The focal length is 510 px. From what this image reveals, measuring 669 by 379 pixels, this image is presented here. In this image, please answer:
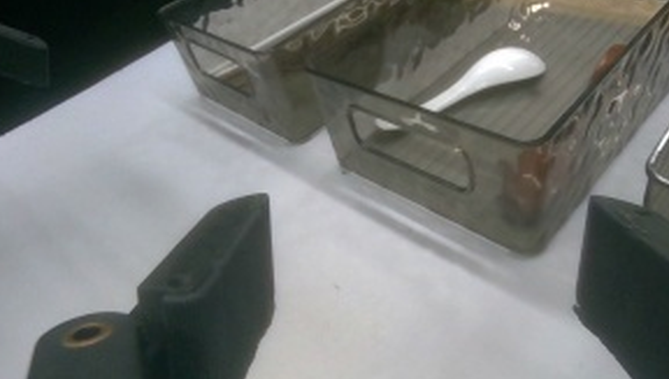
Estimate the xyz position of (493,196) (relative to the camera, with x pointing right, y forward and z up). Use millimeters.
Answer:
(77, 238, -3)

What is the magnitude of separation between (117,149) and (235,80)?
4.46 inches

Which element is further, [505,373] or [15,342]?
[15,342]

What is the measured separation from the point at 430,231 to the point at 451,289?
4.1cm

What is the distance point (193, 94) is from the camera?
47.1 cm

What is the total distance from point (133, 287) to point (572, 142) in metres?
0.26

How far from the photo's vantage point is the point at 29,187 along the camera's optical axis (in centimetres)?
42.5

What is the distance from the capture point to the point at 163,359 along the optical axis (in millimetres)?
67

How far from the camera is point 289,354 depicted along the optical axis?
25.0 cm

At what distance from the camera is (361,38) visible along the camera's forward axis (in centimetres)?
32.0

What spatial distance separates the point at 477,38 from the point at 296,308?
10.43 inches

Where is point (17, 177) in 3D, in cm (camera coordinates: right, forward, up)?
(-26.1, 44.1, 1.0)

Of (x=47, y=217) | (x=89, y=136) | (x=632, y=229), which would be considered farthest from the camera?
(x=89, y=136)

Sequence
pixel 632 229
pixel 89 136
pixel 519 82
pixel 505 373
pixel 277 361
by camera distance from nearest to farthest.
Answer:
pixel 632 229
pixel 505 373
pixel 277 361
pixel 519 82
pixel 89 136

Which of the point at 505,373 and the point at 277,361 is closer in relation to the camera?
the point at 505,373

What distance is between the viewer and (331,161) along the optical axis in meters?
0.35

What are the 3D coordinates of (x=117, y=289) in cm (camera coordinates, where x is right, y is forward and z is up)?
(-13.0, 31.5, -6.0)

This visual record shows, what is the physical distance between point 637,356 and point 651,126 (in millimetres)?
270

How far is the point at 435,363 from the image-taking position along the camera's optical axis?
0.23 metres

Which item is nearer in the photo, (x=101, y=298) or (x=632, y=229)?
(x=632, y=229)

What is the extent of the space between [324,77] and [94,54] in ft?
1.41

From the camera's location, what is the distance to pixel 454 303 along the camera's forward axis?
245 millimetres

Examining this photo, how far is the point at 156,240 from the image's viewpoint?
1.111 ft
